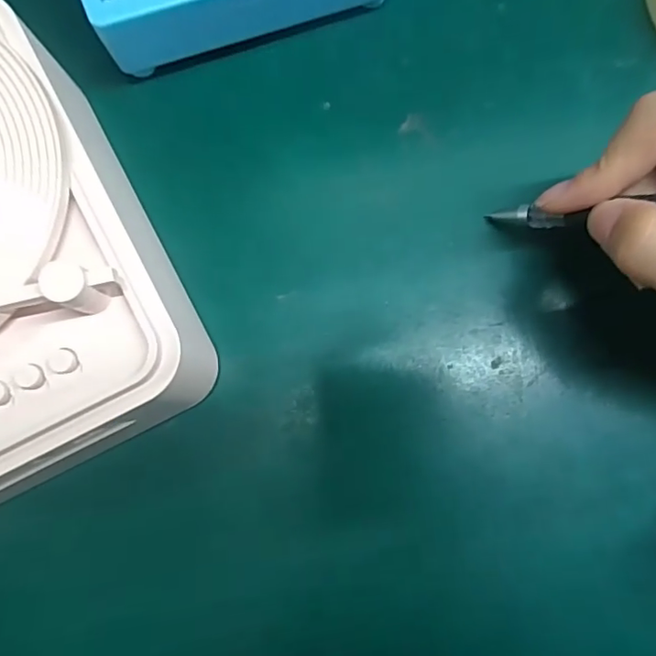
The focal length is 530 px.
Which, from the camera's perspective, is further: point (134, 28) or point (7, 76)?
point (134, 28)

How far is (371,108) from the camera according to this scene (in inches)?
8.14

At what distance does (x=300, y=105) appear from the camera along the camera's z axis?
210 mm

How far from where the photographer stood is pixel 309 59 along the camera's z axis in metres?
0.205

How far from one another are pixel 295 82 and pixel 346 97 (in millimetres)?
20

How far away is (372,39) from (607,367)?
166 mm

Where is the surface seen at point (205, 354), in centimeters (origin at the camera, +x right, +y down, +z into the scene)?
(-4.0, 1.0, 18.2)

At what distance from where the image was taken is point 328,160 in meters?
0.216

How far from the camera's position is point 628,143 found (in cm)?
13.9

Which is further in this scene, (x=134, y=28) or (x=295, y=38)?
(x=295, y=38)

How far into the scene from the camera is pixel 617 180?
0.473 feet

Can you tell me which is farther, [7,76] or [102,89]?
[102,89]

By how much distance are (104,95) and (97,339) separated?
10.2cm

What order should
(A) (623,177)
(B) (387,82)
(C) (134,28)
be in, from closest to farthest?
(A) (623,177) → (C) (134,28) → (B) (387,82)

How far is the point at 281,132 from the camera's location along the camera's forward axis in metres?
0.213

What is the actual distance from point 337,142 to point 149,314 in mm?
111

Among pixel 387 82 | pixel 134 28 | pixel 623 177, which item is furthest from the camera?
pixel 387 82

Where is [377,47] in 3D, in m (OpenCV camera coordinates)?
(0.020, -0.104, 0.202)

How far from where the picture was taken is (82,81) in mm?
197

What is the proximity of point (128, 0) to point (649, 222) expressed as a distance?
0.165 metres

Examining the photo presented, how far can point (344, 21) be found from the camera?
0.671 ft

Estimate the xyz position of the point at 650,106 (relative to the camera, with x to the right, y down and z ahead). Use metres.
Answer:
(0.087, -0.059, 0.135)
